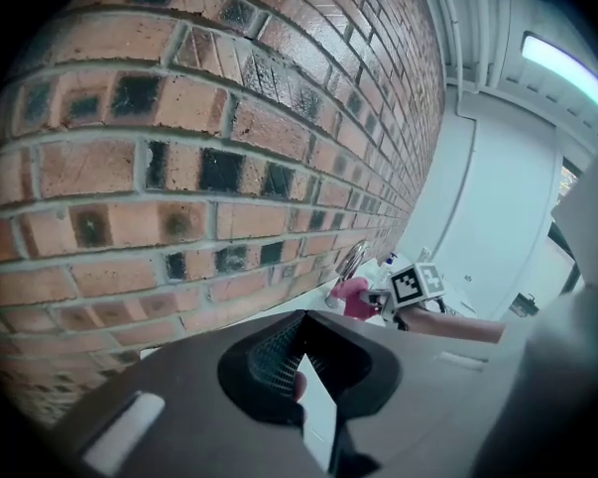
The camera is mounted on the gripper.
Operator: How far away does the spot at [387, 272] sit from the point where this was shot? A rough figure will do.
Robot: about 66cm
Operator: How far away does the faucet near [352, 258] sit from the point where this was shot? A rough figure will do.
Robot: about 29cm
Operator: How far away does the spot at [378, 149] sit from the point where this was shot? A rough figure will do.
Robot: about 33cm
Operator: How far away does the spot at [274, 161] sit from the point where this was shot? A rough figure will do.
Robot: about 18cm
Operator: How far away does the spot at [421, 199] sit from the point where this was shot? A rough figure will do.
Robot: about 121cm
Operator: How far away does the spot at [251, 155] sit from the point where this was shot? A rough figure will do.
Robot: about 16cm
